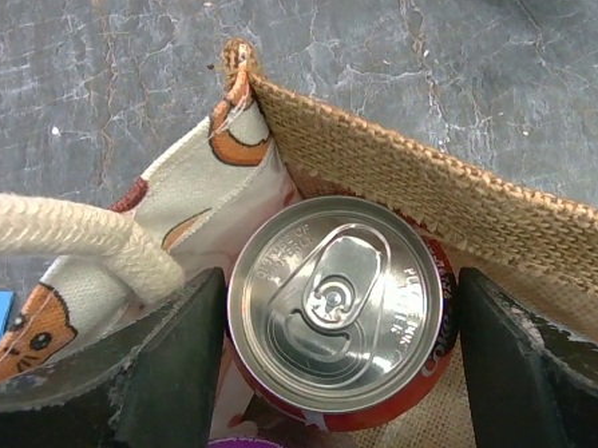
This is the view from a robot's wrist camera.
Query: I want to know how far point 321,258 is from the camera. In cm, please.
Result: about 12.9 cm
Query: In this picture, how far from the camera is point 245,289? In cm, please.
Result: about 13.2 cm
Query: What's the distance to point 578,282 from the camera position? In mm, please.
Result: about 111 mm
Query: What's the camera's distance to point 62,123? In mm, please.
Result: about 287 mm
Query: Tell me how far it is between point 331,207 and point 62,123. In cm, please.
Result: about 21.0 cm
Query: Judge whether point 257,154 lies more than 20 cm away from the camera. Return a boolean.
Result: false
